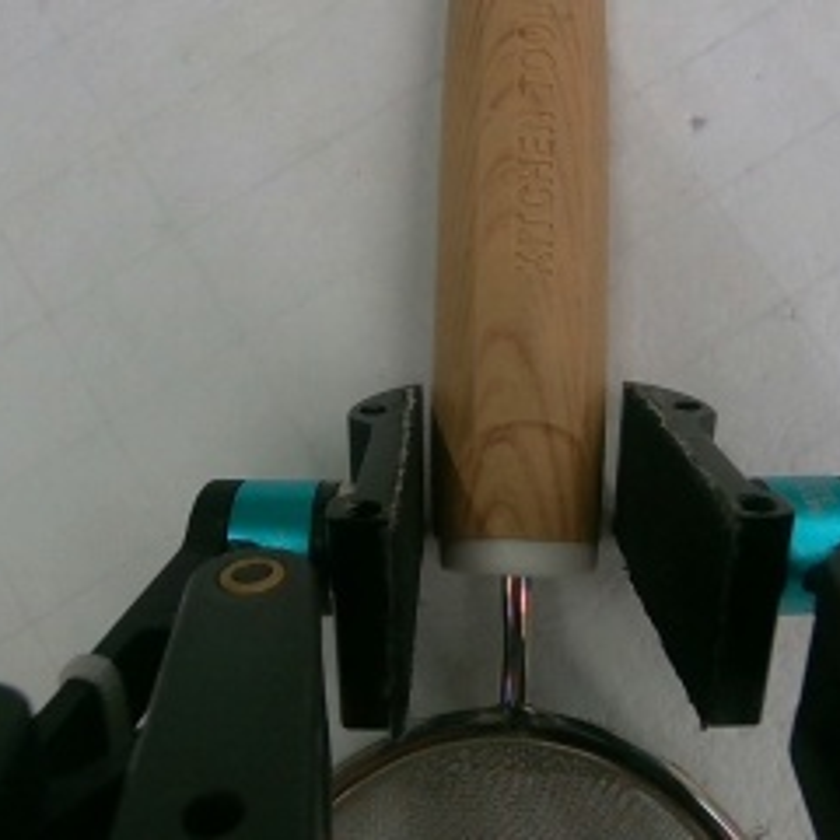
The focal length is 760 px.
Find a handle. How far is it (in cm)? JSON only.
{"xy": [523, 215], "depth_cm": 8.9}
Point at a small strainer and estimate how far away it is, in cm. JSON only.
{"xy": [509, 771], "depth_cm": 9.0}
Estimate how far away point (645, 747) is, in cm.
10.0
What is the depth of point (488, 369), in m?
0.087
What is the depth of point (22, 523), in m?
0.111
